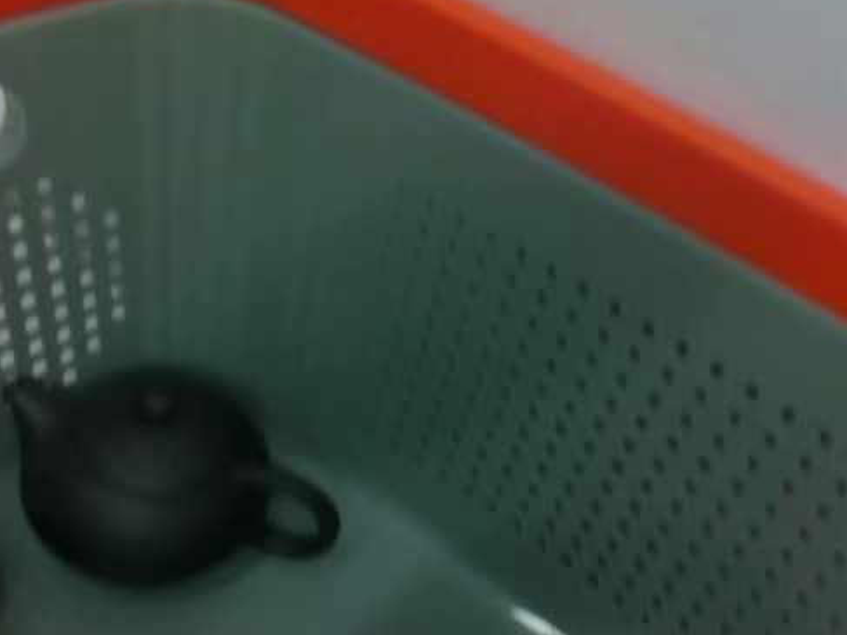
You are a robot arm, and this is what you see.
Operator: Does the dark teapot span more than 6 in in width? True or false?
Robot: false
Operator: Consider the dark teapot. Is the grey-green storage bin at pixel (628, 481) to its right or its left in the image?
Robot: right
